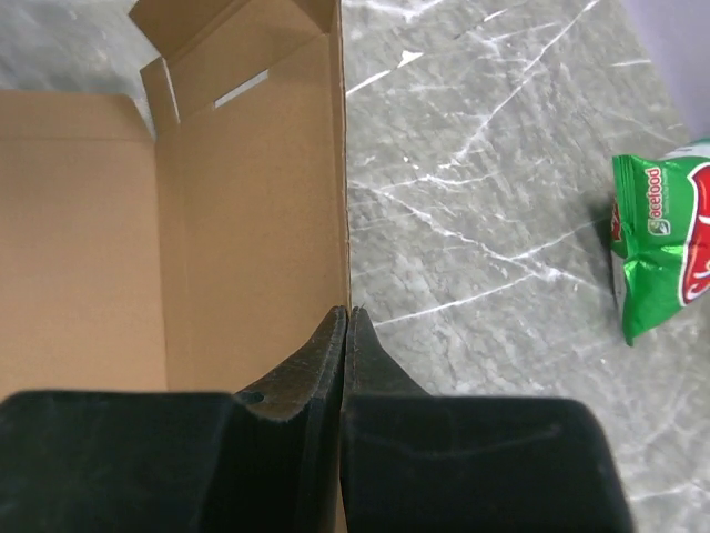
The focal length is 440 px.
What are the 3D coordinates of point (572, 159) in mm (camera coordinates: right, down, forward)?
(207, -103, 428)

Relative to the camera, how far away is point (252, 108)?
8.18 inches

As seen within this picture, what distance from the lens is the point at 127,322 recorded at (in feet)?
0.886

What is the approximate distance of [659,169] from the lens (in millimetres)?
339

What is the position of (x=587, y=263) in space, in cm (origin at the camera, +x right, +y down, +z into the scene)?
(21.8, -0.1, 42.2)

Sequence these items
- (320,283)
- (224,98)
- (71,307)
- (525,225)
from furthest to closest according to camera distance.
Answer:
(525,225) > (71,307) > (224,98) > (320,283)

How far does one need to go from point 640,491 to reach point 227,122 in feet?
1.615

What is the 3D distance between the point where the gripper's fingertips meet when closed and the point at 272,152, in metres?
0.094

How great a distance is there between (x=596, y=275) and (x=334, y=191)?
0.351 meters

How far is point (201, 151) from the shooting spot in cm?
24.6

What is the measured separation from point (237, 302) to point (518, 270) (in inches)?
10.26

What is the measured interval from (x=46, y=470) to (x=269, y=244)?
181 mm

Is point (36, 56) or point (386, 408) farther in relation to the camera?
point (36, 56)

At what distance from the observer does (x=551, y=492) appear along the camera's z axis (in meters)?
0.029

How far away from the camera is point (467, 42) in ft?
1.292

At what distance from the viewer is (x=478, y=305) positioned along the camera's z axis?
37.2cm

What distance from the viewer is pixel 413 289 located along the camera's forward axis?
1.150 ft

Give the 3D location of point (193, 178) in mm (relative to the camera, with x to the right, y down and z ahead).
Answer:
(-99, -50, 255)

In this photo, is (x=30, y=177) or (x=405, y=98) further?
(x=405, y=98)

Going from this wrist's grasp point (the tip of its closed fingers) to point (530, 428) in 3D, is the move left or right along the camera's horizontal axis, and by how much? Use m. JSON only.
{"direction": "right", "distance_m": 0.018}

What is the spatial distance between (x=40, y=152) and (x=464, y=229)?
30.6 cm

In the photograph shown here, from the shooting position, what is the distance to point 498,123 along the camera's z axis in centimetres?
39.8

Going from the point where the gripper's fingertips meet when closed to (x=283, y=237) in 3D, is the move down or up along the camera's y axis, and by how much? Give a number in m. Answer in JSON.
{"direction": "up", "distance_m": 0.031}

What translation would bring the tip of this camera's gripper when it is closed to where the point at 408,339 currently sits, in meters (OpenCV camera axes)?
(0.041, 0.041, 0.196)

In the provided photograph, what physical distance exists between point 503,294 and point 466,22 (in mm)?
249

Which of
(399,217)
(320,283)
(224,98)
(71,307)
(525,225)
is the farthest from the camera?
(525,225)
